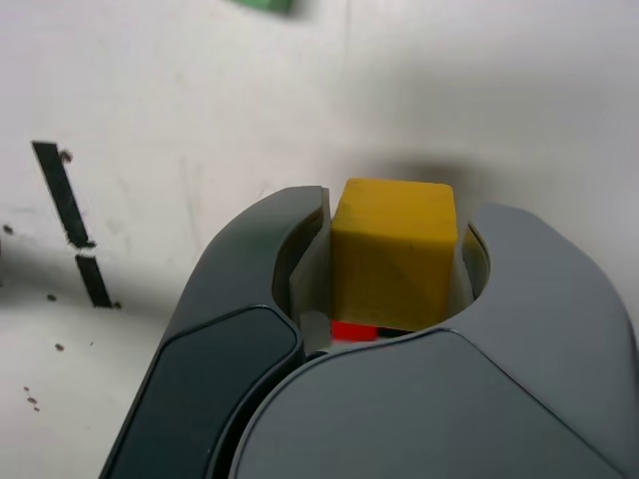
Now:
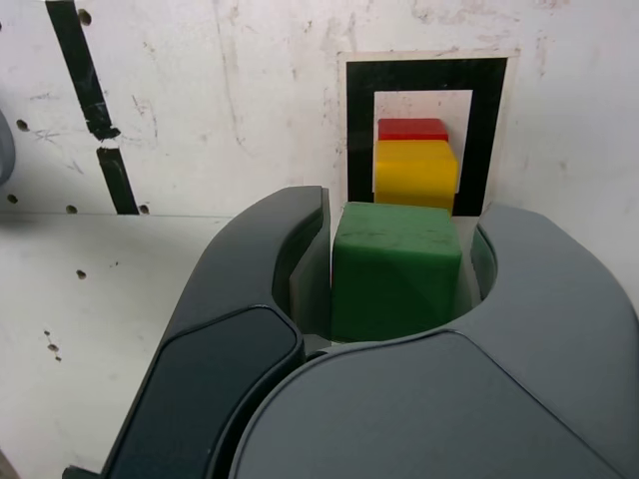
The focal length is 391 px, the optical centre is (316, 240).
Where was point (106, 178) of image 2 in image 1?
[83, 278]
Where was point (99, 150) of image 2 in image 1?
[77, 256]
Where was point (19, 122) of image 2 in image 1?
[5, 227]
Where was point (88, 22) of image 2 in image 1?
[68, 161]
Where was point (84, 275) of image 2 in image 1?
[62, 349]
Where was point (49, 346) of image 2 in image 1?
[28, 399]
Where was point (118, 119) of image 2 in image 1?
[94, 234]
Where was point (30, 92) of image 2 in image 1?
[16, 206]
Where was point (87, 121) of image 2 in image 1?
[66, 233]
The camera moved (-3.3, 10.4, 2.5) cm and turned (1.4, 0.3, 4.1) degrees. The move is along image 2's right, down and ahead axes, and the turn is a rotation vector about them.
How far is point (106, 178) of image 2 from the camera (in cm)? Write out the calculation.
In image 1: (83, 278)
Lens distortion: small
With the camera's turn undone = (83, 278) rotated by (-1.4, -0.3, -4.1) degrees = (83, 305)
Shift in y = 305 − 178 = 127 px
Pixels from centre = 305 − 240 = 65 px
Depth = (focal length × move down − pixels from centre × move ahead) / shift = (391 × 10.4 − 65 × 2.5) / 127 = (4066.4 − 162.5) / 127 = 3903.9 / 127 = 30.7 cm
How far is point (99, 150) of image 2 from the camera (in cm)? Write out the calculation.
In image 1: (77, 256)
Lens distortion: small
With the camera's turn undone = (77, 256) rotated by (-1.4, -0.3, -4.1) degrees = (76, 283)
Shift in y = 283 − 150 = 133 px
Pixels from centre = 283 − 240 = 43 px
Depth = (focal length × move down − pixels from centre × move ahead) / shift = (391 × 10.4 − 43 × 2.5) / 133 = (4066.4 − 107.5) / 133 = 3958.9 / 133 = 29.8 cm
